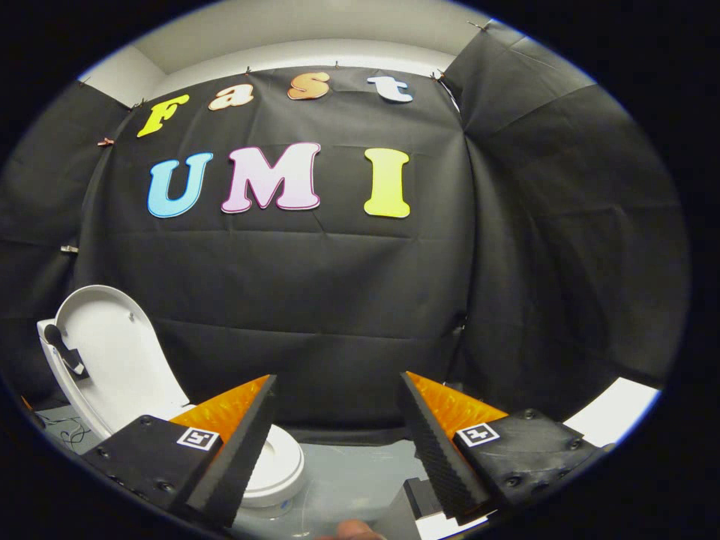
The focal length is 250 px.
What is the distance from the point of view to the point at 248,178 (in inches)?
32.91

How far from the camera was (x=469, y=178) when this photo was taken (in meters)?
0.980

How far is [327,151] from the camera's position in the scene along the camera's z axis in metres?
0.897

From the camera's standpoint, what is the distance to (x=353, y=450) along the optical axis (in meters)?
0.734

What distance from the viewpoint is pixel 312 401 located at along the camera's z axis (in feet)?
2.580

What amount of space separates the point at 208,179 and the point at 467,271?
1.138m

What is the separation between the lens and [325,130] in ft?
2.985

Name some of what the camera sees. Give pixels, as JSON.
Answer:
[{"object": "toilet lid", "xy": [112, 361]}, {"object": "toilet seat", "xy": [277, 465]}]

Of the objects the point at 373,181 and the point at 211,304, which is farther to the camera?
the point at 373,181

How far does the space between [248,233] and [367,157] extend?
0.586 meters

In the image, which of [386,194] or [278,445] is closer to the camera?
[278,445]

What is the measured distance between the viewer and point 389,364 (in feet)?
2.735

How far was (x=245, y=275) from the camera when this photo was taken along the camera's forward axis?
2.608 feet

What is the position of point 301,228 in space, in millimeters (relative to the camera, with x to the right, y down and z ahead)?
(-206, -171, 842)

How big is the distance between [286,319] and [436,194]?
31.81 inches

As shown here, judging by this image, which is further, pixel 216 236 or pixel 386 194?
pixel 386 194

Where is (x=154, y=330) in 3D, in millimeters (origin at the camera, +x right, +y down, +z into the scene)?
(-824, 273, 709)

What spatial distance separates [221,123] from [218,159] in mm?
285
